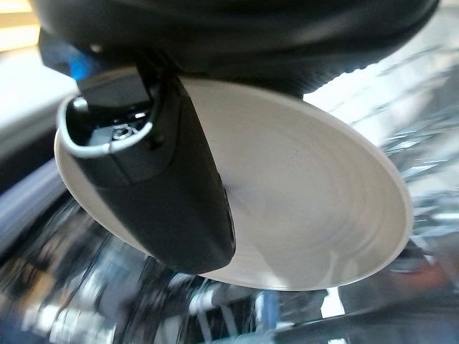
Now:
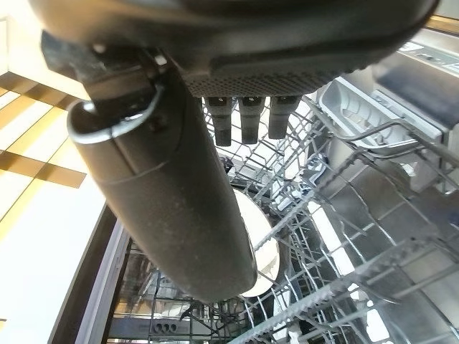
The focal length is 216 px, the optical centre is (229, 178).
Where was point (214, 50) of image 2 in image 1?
on the gripper
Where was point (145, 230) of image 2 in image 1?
on the gripper
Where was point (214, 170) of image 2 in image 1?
on the gripper
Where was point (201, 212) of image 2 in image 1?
on the gripper
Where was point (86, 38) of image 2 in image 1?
on the gripper
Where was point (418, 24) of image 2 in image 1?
on the gripper
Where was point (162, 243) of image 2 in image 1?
on the gripper
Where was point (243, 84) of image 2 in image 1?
on the gripper
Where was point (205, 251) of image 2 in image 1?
on the gripper
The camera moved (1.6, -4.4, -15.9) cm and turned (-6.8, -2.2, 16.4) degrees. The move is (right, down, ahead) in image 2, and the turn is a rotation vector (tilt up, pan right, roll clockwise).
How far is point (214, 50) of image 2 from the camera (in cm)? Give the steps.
In image 1: it moves with the camera, so can't triangulate
Depth ≈ 5.0 cm
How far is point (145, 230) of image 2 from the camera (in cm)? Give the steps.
In image 1: it moves with the camera, so can't triangulate
Depth ≈ 6.8 cm
